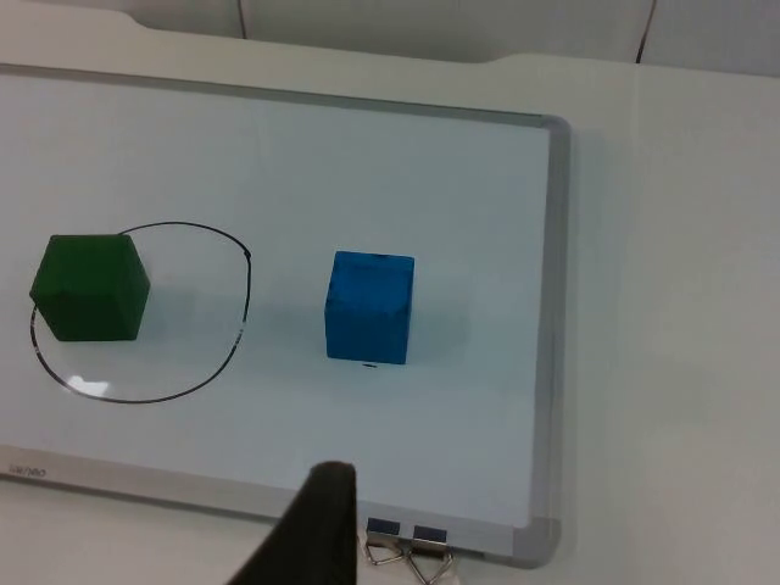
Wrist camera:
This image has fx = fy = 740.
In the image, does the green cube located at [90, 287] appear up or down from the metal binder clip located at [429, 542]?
Up
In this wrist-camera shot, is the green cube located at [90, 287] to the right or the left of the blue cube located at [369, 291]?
Left
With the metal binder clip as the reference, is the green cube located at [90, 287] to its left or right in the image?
Left
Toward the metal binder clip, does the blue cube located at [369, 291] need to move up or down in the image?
Down
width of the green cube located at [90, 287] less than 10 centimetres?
Yes
